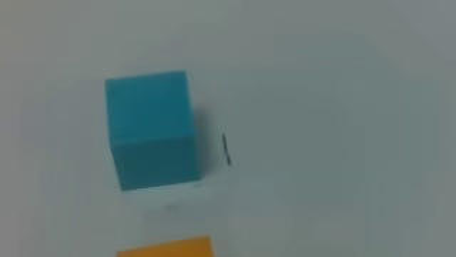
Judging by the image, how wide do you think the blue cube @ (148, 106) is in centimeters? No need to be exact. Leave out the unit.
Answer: 4
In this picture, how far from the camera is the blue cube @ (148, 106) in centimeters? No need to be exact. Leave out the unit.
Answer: 41
